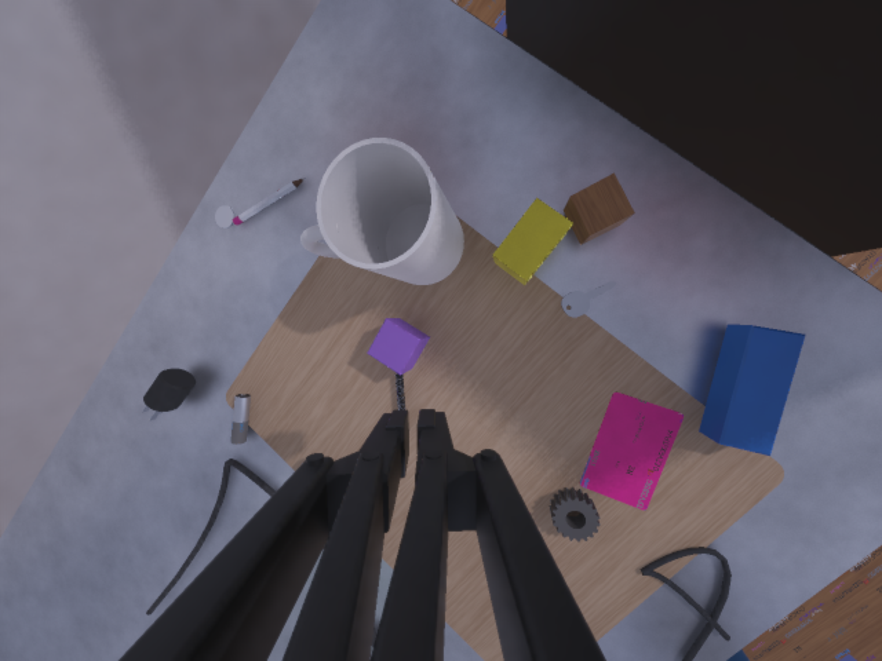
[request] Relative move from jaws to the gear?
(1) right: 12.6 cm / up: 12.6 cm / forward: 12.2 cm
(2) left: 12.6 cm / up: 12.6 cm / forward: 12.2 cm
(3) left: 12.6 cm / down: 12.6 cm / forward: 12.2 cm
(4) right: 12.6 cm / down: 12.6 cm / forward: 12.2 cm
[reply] 4
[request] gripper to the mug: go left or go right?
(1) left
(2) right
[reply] 1
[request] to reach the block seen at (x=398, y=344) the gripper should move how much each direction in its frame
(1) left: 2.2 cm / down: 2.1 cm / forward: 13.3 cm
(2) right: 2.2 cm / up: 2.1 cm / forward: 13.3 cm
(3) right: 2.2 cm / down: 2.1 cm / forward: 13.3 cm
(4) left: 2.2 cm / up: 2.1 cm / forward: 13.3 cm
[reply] 4
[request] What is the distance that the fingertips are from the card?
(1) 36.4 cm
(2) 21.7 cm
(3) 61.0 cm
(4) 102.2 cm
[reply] 2
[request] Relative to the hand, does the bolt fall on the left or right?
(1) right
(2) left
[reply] 2
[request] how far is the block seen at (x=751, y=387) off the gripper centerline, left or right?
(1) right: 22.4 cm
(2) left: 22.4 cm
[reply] 1
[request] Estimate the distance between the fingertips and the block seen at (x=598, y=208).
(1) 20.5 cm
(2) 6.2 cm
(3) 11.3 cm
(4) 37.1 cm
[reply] 1
